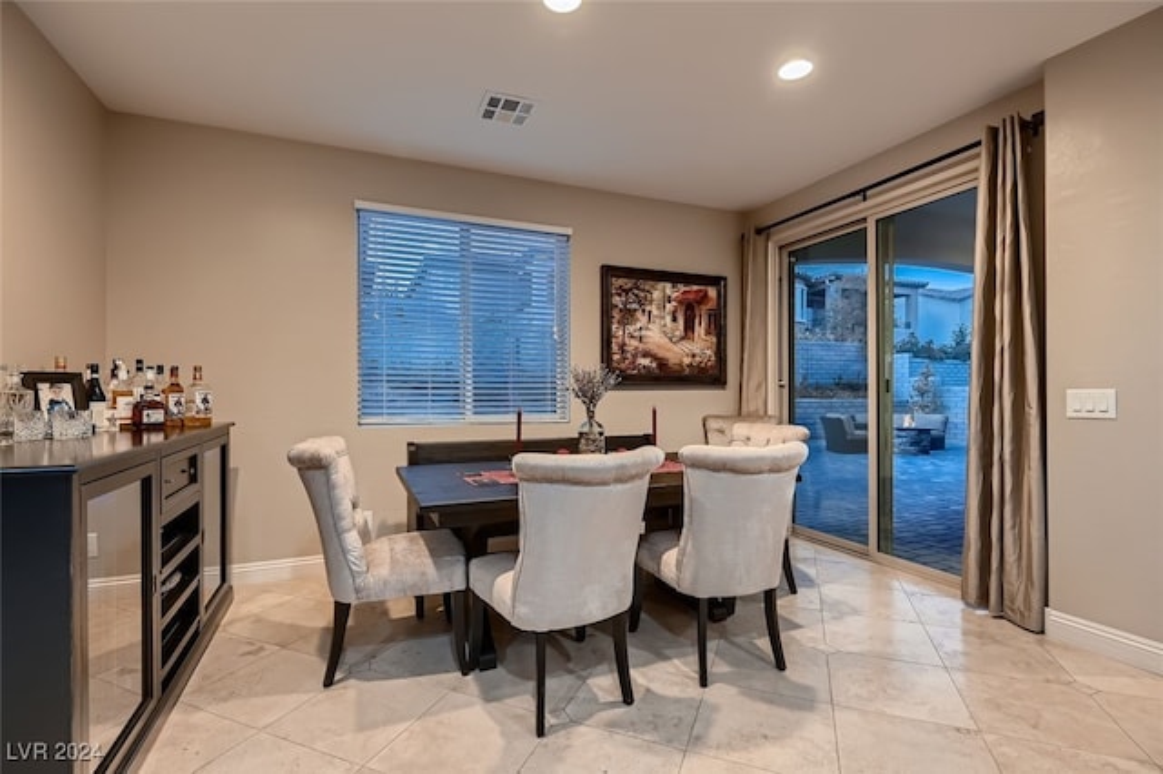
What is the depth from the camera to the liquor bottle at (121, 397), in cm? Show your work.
Edge pixels: (121, 358), (121, 428)
Real size parallel to the image plane ≈ 29.7 cm
Size in pixels = 428 − 358 = 70 px
Focal length ≈ 570 px
Depth = focal length × real size / size in pixels = 570 × 29.7 / 70 = 241.8 cm
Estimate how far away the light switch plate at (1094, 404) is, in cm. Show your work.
Edge pixels: (1065, 404), (1116, 404)
Real size parallel to the image plane ≈ 22.1 cm
Size in pixels = 1116 − 1065 = 51 px
Depth = focal length × real size / size in pixels = 570 × 22.1 / 51 = 247.0 cm
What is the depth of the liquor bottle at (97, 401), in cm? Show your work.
Edge pixels: (92, 362), (102, 430)
Real size parallel to the image plane ≈ 26.9 cm
Size in pixels = √((102 − 92)² + (430 − 362)²) = 69 px
Depth = focal length × real size / size in pixels = 570 × 26.9 / 69 = 222.2 cm
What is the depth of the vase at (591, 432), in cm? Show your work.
Edge pixels: (591, 410), (591, 454)
Real size parallel to the image plane ≈ 23.1 cm
Size in pixels = 454 − 410 = 44 px
Depth = focal length × real size / size in pixels = 570 × 23.1 / 44 = 299.2 cm
